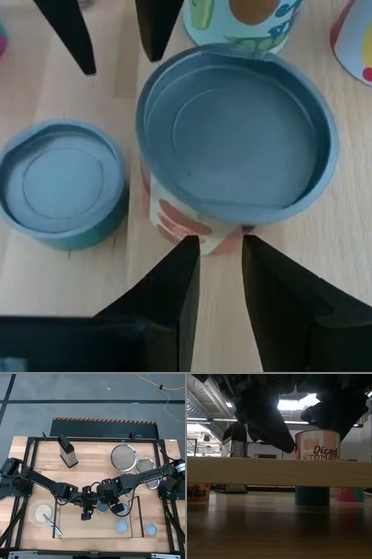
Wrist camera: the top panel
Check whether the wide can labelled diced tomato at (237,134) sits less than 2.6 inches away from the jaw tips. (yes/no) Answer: Yes
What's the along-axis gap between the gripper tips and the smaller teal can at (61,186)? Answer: 6.5 centimetres ahead.
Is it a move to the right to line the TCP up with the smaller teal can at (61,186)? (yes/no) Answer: No
